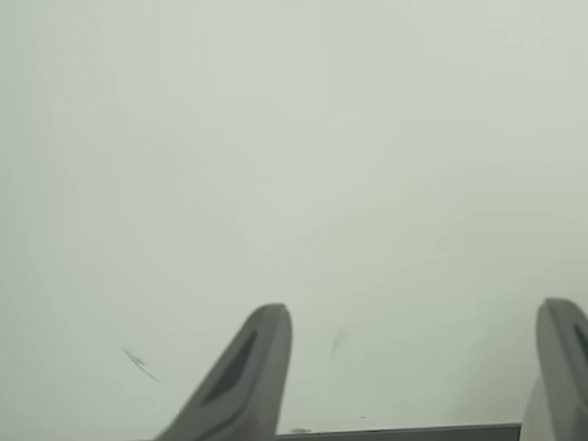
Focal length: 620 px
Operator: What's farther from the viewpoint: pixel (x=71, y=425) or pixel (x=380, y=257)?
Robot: pixel (x=71, y=425)
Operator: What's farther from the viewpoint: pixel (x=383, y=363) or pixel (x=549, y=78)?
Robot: pixel (x=383, y=363)
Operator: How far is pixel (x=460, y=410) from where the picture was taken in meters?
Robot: 0.758
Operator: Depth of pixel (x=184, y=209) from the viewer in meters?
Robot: 0.720
